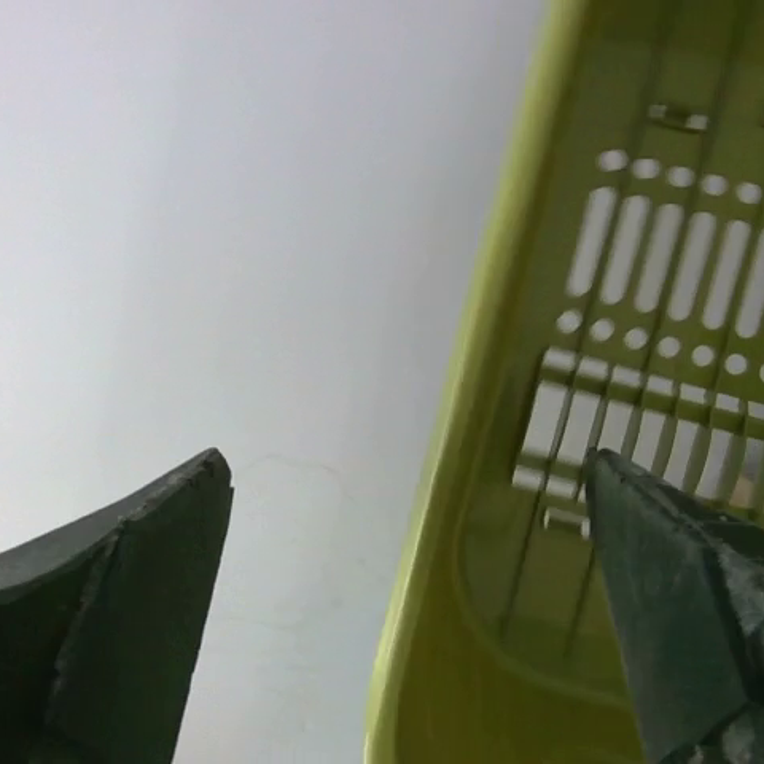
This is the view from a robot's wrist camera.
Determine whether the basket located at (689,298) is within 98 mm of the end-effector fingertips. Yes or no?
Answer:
no
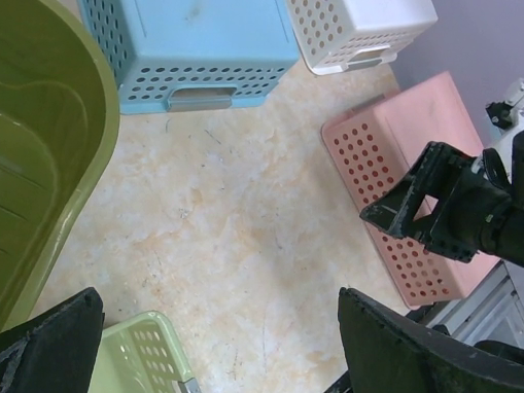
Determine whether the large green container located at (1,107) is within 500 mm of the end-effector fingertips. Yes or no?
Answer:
yes
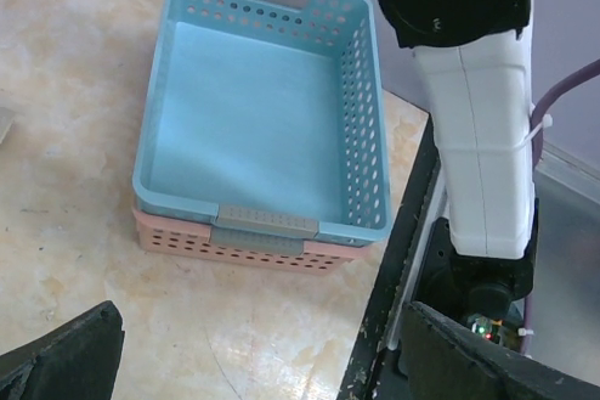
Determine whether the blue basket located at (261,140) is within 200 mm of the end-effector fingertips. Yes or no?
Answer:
no
